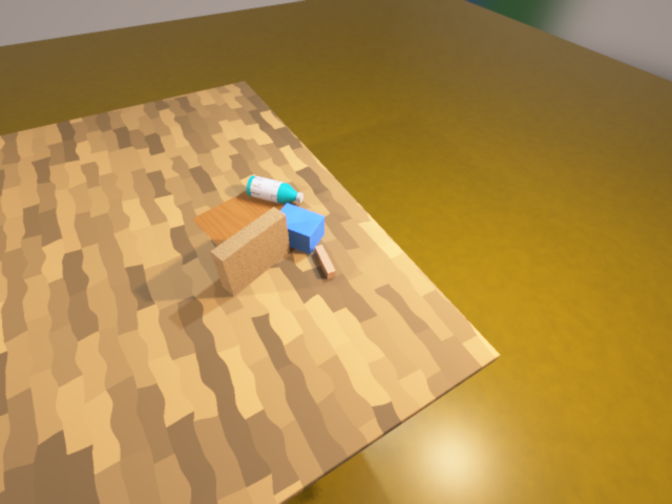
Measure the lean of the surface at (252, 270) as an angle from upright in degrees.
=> 0
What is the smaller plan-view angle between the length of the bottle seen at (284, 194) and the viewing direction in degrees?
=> 73
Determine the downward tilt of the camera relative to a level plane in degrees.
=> 49
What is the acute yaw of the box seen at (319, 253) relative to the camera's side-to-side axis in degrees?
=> 68
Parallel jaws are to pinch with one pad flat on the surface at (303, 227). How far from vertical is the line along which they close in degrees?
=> 1
